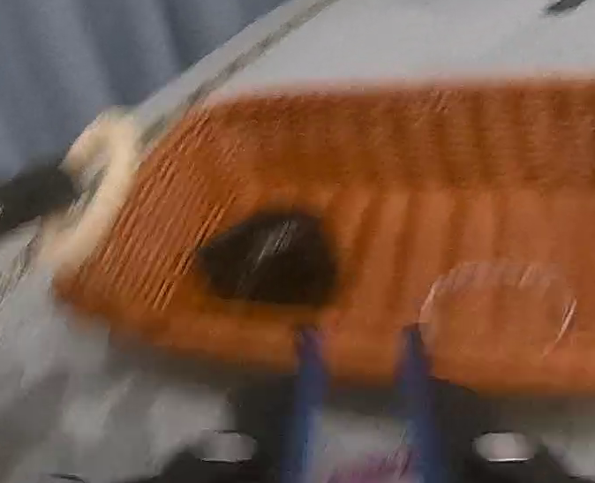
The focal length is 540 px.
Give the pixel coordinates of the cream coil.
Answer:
[101,187]

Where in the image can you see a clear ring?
[498,302]

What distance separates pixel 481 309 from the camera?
0.229m

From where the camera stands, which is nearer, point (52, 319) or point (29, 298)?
point (52, 319)

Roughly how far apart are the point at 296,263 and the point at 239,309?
32 mm

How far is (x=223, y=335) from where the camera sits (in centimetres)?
19.0

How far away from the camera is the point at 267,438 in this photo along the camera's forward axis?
0.279 feet

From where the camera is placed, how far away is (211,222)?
0.334m

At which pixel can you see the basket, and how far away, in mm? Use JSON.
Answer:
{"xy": [542, 187], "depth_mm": 285}

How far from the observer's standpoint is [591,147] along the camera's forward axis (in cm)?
26.7

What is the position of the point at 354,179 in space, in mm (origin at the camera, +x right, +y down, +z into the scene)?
(35, -38, 333)

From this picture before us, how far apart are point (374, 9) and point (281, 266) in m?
0.620

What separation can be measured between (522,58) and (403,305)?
35.3 cm

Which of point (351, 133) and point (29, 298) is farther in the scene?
point (29, 298)

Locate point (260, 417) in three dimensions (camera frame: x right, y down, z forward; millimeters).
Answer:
(-7, 30, 91)

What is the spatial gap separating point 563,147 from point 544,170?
0.018m

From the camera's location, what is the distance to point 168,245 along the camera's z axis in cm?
30.4

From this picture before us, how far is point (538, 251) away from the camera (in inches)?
9.73

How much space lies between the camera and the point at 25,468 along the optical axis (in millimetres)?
235

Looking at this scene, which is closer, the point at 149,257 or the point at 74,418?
the point at 74,418
